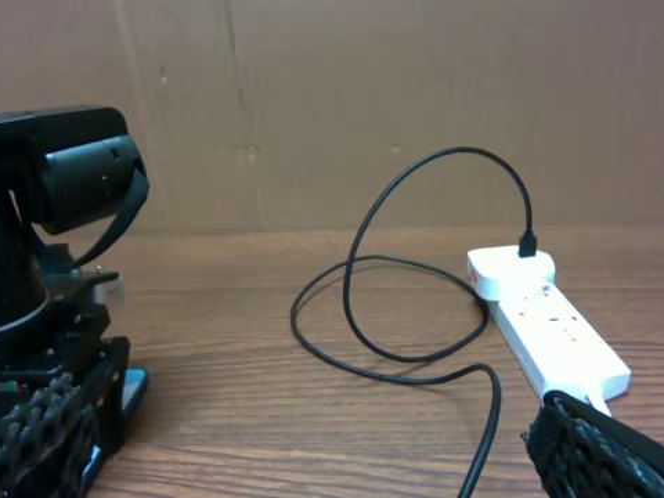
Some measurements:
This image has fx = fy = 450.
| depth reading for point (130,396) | 33.2 centimetres. |
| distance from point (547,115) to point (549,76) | 4.4 centimetres. |
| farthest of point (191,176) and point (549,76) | Point (191,176). |
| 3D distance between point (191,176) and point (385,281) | 31.5 centimetres. |
